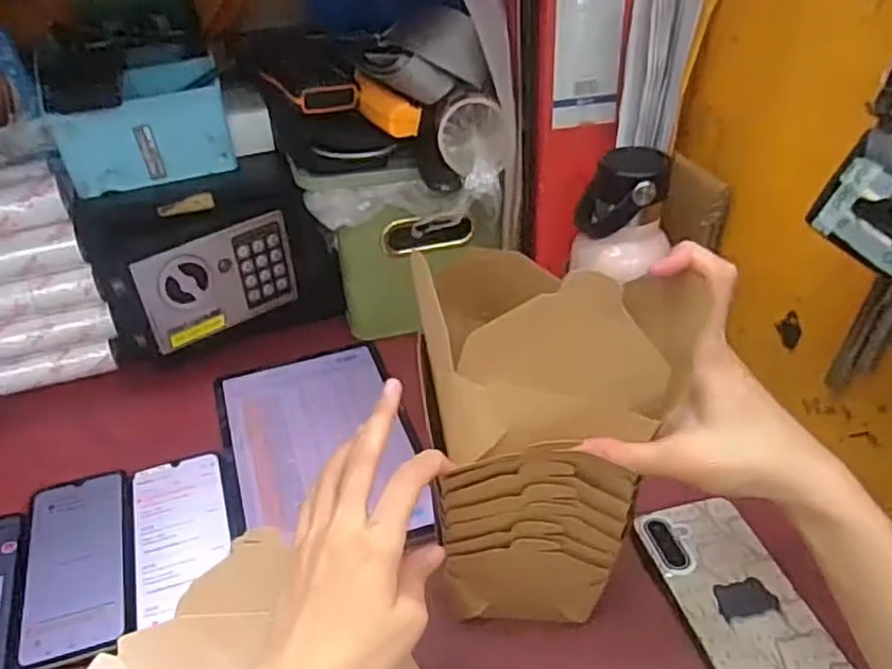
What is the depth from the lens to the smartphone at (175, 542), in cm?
53.4
